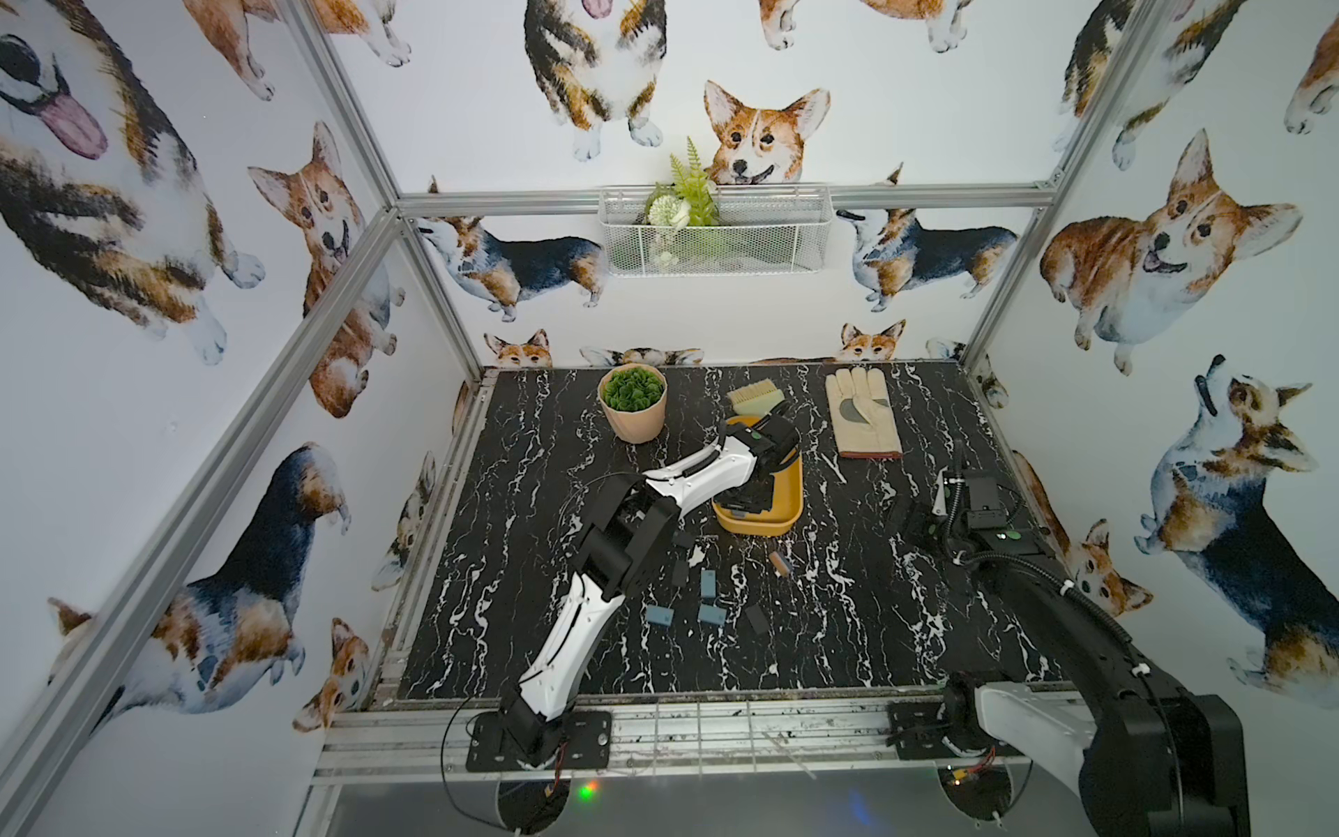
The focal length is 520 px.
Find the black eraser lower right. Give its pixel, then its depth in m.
(755, 617), 0.864 m
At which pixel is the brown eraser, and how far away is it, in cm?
(777, 561), 92.3 cm
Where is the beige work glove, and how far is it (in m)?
(860, 397), 1.160 m
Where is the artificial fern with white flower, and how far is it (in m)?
(691, 200), 0.833 m
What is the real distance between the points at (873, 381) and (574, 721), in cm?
89.5
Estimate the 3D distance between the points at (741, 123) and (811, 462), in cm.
63.9
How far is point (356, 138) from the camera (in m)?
0.830
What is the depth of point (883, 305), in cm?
116.0
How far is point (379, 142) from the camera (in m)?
0.869
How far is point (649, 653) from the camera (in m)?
0.833
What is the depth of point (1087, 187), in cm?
91.0
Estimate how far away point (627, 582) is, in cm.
57.9
